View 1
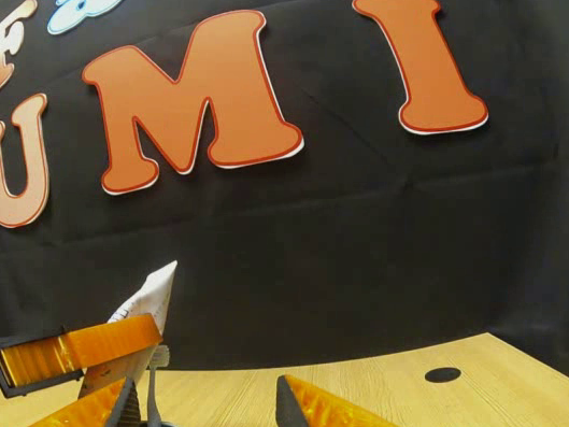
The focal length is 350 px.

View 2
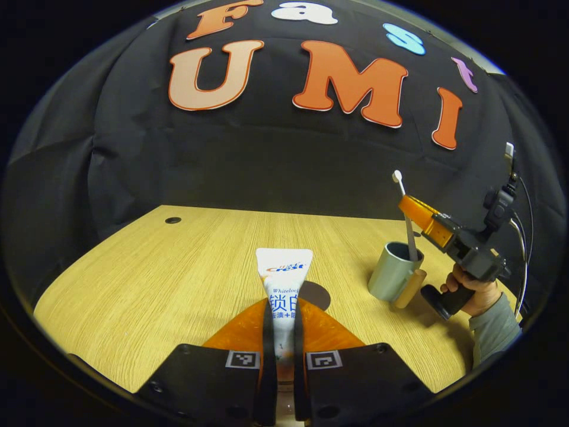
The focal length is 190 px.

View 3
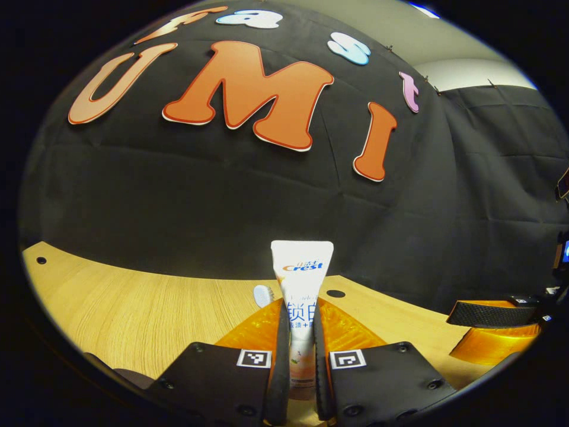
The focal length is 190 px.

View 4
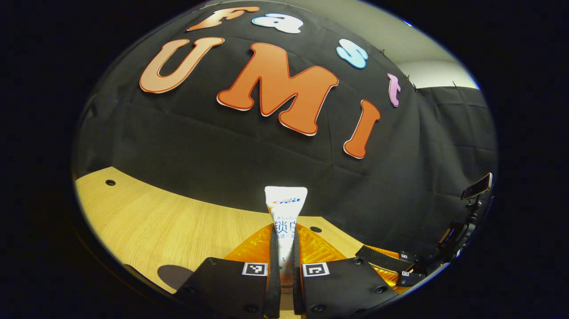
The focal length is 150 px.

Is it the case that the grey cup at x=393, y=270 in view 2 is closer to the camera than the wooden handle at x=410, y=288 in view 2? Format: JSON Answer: {"value": false}
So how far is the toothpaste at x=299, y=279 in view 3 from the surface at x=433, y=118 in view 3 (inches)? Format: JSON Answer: {"value_in": 44.3}
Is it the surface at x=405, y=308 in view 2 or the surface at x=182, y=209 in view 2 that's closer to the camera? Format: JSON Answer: {"value": "surface at x=405, y=308 in view 2"}
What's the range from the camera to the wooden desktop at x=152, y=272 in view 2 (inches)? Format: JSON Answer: {"value_in": 12.9}
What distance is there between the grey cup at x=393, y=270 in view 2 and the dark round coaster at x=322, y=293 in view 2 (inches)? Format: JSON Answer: {"value_in": 5.7}
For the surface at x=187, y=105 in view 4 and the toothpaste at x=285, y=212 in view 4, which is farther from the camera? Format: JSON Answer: {"value": "surface at x=187, y=105 in view 4"}
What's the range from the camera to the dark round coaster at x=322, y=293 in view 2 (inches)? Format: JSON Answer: {"value_in": 13.2}
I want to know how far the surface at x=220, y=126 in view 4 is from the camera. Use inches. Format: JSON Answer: {"value_in": 16.9}
